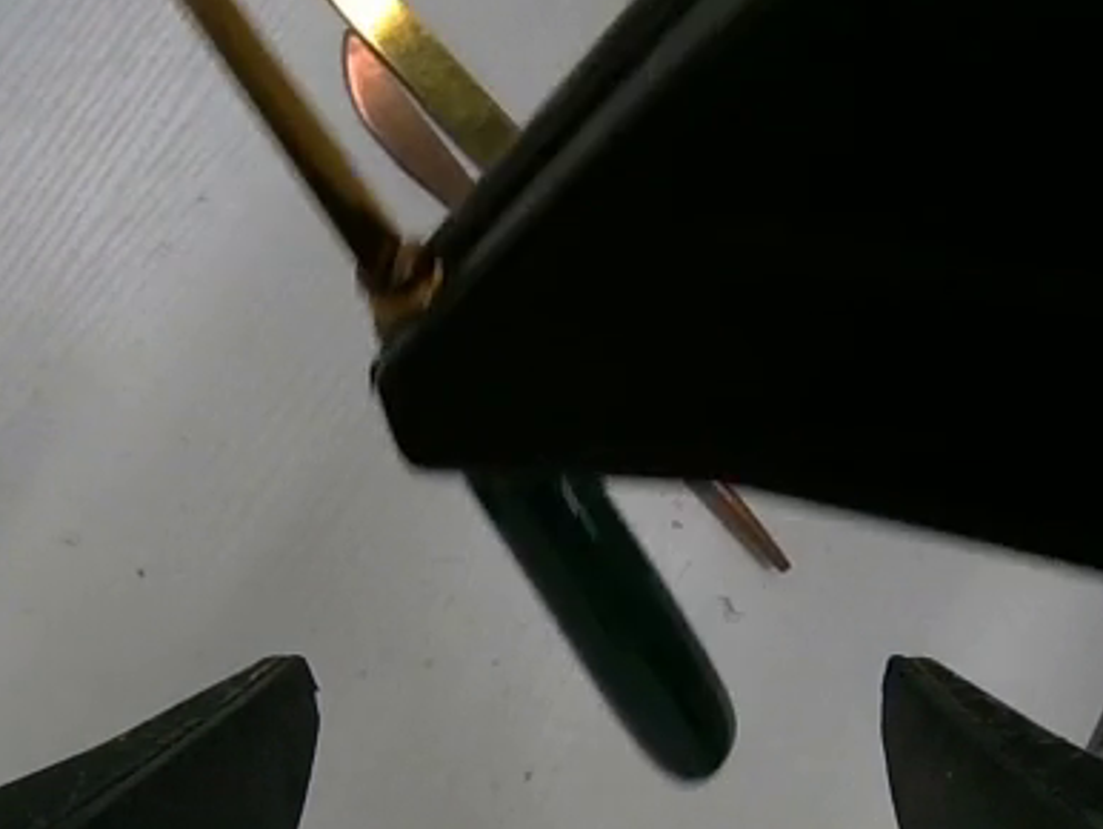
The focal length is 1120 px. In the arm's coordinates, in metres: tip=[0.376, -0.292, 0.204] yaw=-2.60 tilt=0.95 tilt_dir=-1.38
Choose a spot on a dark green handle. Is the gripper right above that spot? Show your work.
Dark green handle: pixel (610, 601)
Going straight down, the gripper lands at: (590, 680)
Gap right in the image ≈ -0.008 m
Gap up in the image ≈ 0.012 m
Image right, in the arm's axes = (cos(yaw), sin(yaw)) = (cos(-2.60), sin(-2.60)) = (-0.857, -0.516)
Image up, in the arm's axes = (-sin(yaw), cos(yaw)) = (0.516, -0.857)
Move = gap right · image right + gap up · image up = -0.008 · (-0.857, -0.516) + 0.012 · (0.516, -0.857) = (0.013, -0.006) m
Target = tip + move = (0.376, -0.292) + (0.013, -0.006) = (0.389, -0.298) m
Distance to move = √(0.013² + (-0.006)²) = 0.014 m
Lined up (within 0.02 m)? 0.014 < 0.02, so yes
